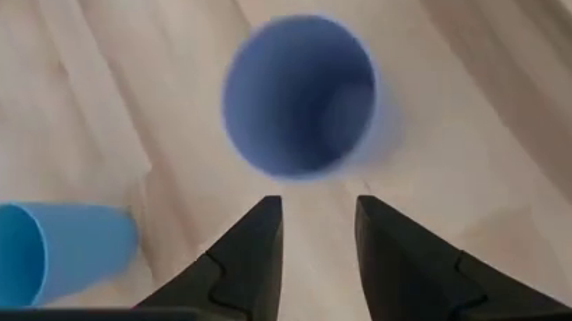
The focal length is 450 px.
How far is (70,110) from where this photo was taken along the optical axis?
0.432 m

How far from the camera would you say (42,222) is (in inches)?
12.00

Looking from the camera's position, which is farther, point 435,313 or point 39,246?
point 39,246

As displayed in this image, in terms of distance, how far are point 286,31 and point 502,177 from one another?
16.8 cm

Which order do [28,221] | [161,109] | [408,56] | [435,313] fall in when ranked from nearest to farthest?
[435,313] → [408,56] → [28,221] → [161,109]

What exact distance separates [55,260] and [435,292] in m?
0.299

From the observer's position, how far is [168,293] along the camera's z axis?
2.47 inches

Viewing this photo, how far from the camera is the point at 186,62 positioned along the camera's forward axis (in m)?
0.381

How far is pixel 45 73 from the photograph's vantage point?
448 millimetres

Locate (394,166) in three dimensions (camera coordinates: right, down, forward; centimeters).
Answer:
(7.4, 0.4, 31.2)

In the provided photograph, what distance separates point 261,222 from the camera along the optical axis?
89mm

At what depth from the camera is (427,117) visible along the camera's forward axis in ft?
0.999

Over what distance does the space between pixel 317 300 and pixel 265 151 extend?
146mm

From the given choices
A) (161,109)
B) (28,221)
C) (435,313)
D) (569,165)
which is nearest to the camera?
(435,313)

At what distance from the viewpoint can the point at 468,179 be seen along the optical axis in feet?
0.964

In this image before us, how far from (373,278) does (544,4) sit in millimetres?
264

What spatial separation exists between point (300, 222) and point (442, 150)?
11.3 cm

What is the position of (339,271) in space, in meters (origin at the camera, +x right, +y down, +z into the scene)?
(0.038, 0.078, 0.325)

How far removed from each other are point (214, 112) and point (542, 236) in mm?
248

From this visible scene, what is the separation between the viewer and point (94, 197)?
1.366 feet

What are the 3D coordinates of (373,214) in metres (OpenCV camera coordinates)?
(0.018, 0.011, 0.095)

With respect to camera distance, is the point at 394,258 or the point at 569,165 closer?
the point at 394,258

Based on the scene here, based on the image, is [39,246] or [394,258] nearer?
[394,258]
